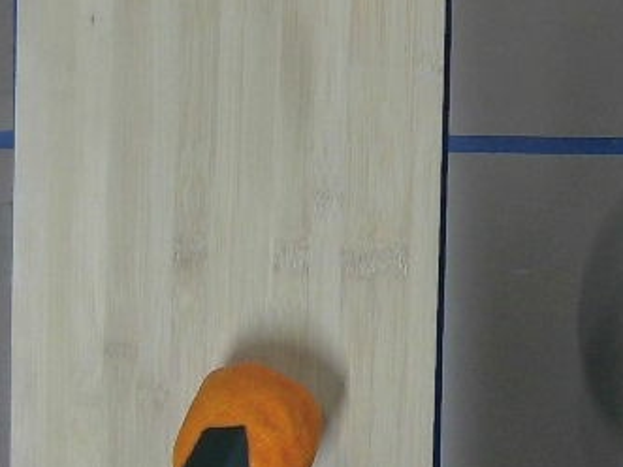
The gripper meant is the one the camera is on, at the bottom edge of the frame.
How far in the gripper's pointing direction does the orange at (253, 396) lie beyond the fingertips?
28.6 centimetres
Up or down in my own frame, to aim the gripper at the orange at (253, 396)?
down
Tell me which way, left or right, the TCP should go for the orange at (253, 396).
left
